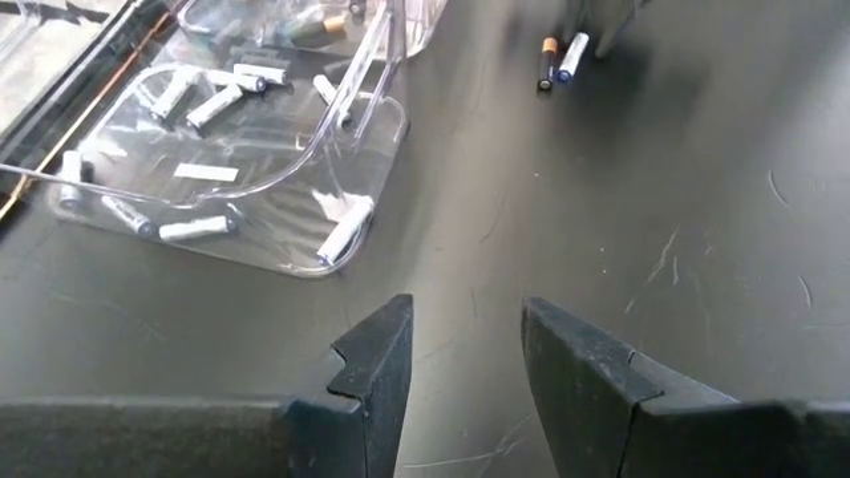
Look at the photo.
[request] In the gripper's frame, what is the left/right and up/down move toward the bins seen at (266, 146), in cm? A rough figure will do. Return JSON. Use signs: + is left and down.
[reply] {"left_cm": 13, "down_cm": -2}
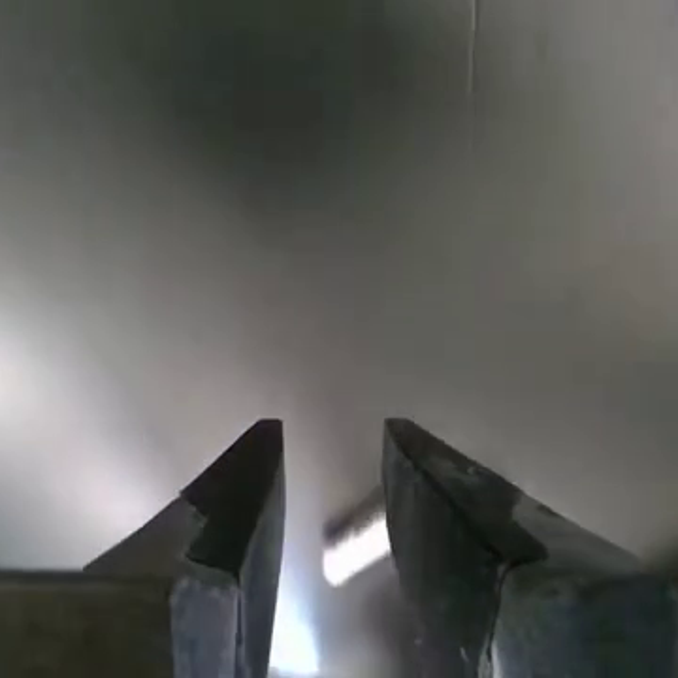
[request] In the gripper's frame, what is the left/right and up/down move toward the bright white battery seen at (353, 552), in cm? A rough figure will do. Return JSON. Use signs: + is left and down.
[reply] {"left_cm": -2, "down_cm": 8}
